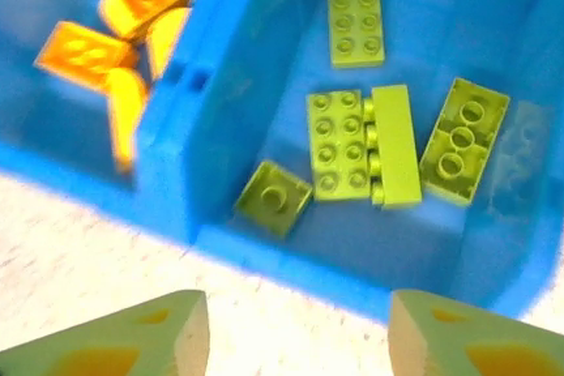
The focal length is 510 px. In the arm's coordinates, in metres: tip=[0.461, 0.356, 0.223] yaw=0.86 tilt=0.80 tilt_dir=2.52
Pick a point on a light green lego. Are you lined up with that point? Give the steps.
Light green lego: pixel (357, 35)
Going straight down, the gripper lands at: (327, 307)
Error right in the picture: about 0.022 m
Error up in the picture: about 0.157 m
Picture right, in the arm's axes = (cos(yaw), sin(yaw)) = (cos(0.86), sin(0.86)) = (0.652, 0.758)
Picture up, in the arm's axes = (-sin(yaw), cos(yaw)) = (-0.758, 0.652)
Move = error right * picture right + error up * picture up = 0.022 * (0.652, 0.758) + 0.157 * (-0.758, 0.652) = (-0.105, 0.119) m
Goal = tip + move = (0.461, 0.356) + (-0.105, 0.119) = (0.356, 0.475) m
Length of the move = sqrt((-0.105)^2 + 0.119^2) = 0.159 m
Lined up (within 0.02 m)? 0.159 >= 0.02, so no
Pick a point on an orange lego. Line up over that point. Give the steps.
Orange lego: pixel (77, 54)
Going straight down, the gripper lands at: (327, 307)
Error right in the picture: about -0.151 m
Error up in the picture: about 0.149 m
Picture right, in the arm's axes = (cos(yaw), sin(yaw)) = (cos(0.86), sin(0.86)) = (0.652, 0.758)
Picture up, in the arm's axes = (-sin(yaw), cos(yaw)) = (-0.758, 0.652)
Move = error right * picture right + error up * picture up = -0.151 * (0.652, 0.758) + 0.149 * (-0.758, 0.652) = (-0.211, -0.017) m
Goal = tip + move = (0.461, 0.356) + (-0.211, -0.017) = (0.250, 0.339) m
Length of the move = sqrt((-0.211)^2 + (-0.017)^2) = 0.212 m
Lined up before the move (within 0.02 m)? 0.212 >= 0.02, so no
